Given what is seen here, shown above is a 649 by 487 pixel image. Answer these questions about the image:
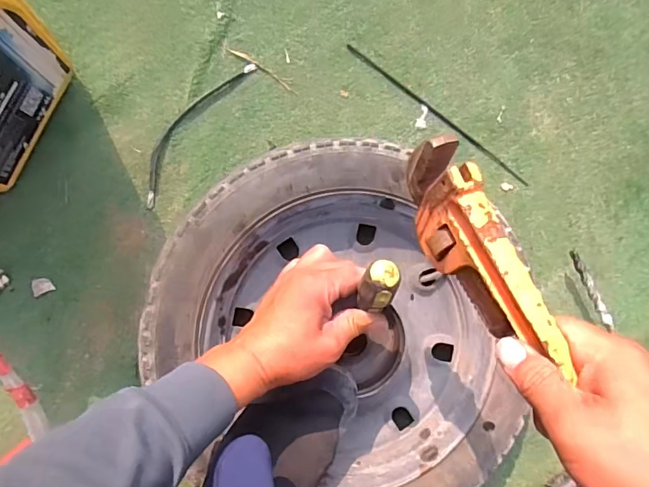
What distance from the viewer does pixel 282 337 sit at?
0.391 meters

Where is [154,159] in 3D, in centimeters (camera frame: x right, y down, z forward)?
(-19.7, -9.7, 54.8)

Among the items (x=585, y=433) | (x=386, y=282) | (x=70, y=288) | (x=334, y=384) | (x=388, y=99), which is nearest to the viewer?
(x=585, y=433)

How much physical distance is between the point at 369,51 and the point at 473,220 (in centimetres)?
36.6

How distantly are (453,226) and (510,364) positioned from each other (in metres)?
0.099

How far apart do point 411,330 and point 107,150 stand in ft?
1.355

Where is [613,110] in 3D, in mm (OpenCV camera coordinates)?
(398, -183, 653)

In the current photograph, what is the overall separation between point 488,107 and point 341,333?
38.7 centimetres

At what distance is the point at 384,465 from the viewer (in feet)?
1.746

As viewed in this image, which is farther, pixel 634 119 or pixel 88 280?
pixel 634 119

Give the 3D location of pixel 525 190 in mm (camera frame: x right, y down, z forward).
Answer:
(269, -71, 635)

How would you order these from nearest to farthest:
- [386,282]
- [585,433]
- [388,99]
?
[585,433]
[386,282]
[388,99]

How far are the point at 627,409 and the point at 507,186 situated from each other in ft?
1.444

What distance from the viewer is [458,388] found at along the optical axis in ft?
1.810

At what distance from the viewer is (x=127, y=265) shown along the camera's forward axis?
21.65 inches

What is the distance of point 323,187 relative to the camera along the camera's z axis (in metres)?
0.504

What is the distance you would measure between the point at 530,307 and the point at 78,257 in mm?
476

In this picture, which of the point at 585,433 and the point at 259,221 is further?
the point at 259,221

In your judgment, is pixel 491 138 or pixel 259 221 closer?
pixel 259 221

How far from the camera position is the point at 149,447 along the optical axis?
0.309 metres

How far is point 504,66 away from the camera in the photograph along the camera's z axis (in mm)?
629

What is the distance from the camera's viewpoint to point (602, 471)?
22.1 cm

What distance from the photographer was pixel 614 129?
2.136 feet
